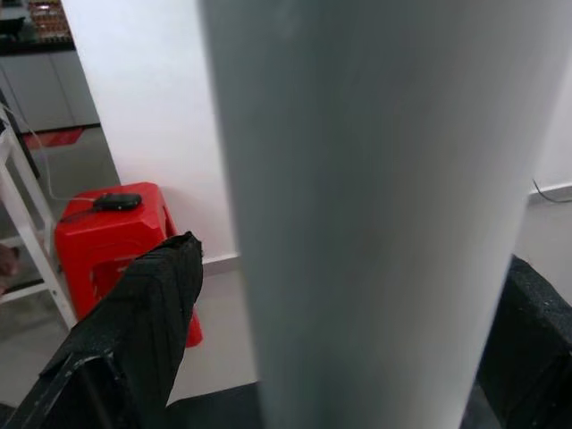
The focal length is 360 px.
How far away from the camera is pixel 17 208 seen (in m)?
0.969

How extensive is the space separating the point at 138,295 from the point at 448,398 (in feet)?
0.215

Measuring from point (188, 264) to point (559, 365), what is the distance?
0.080 m

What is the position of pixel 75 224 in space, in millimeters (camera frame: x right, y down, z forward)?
(-575, 48, 966)

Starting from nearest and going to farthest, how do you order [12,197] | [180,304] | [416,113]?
[416,113], [180,304], [12,197]

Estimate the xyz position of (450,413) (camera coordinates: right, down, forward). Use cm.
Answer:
(3.4, 4.4, 7.7)

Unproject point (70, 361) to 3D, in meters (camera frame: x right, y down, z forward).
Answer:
(-0.036, 0.025, 0.058)

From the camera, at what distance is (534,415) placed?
0.213 feet

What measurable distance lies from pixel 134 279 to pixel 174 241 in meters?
0.024

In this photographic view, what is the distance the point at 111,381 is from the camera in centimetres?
6.1

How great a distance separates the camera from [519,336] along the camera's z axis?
0.067 m

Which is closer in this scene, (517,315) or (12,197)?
(517,315)

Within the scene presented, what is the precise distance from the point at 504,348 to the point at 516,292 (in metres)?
0.011

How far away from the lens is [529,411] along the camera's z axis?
6.6 cm

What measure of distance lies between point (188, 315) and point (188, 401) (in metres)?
0.171

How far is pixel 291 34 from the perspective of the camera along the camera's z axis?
6.9cm

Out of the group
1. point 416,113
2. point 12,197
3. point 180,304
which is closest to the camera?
point 416,113

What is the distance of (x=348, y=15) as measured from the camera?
6.4 cm

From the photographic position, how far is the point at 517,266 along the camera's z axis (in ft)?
0.238

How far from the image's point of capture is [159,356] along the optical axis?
0.073m

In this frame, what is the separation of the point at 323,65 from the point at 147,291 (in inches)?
2.17

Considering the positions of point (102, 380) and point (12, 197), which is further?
point (12, 197)
